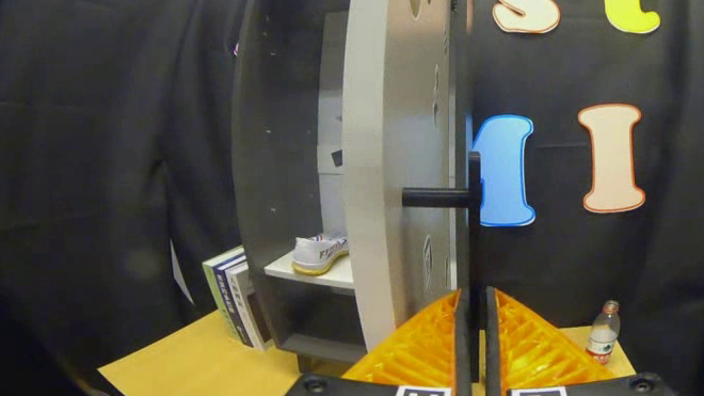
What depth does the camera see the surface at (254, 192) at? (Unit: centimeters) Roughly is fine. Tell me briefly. 61 cm.
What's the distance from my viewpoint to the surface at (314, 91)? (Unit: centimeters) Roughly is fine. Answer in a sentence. The depth is 79 cm.
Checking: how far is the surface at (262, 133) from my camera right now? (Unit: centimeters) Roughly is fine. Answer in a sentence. It's roughly 63 cm from the lens.
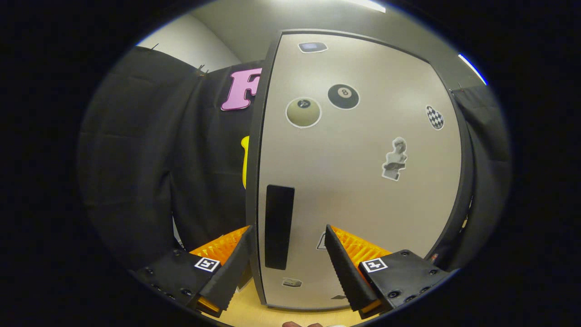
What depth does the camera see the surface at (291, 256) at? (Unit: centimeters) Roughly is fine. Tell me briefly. 19 cm.
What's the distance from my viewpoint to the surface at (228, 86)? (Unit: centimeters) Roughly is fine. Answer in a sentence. The depth is 69 cm.
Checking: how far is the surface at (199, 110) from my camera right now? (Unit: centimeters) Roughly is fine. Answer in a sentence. It's roughly 71 cm from the lens.
